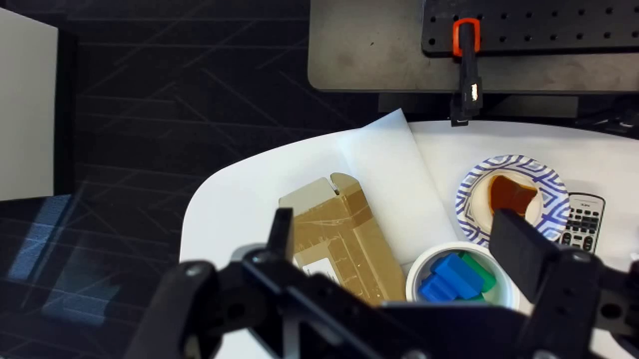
Question: Determine the distance from the spot at (145, 59) to the spot at (516, 61).
1. 754 millimetres 2. 1497 millimetres
Answer: 2. 1497 millimetres

Question: what depth is the spot at (434, 26) at
1. 622 millimetres 2. 439 millimetres
Answer: 2. 439 millimetres

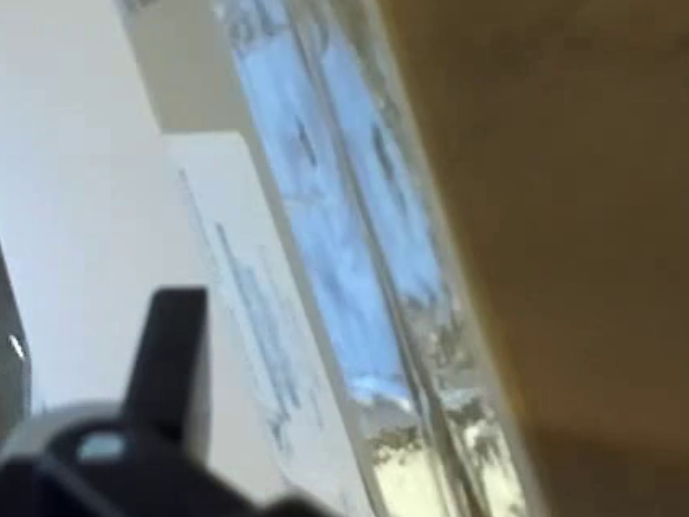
Question: Determine the distance from the spot at (151, 230) to the spot at (341, 130).
1. 92 millimetres 2. 62 millimetres 3. 204 millimetres 4. 137 millimetres
Answer: 3. 204 millimetres

Question: what depth is the spot at (373, 149) at
1. 91 millimetres 2. 148 millimetres
Answer: 2. 148 millimetres

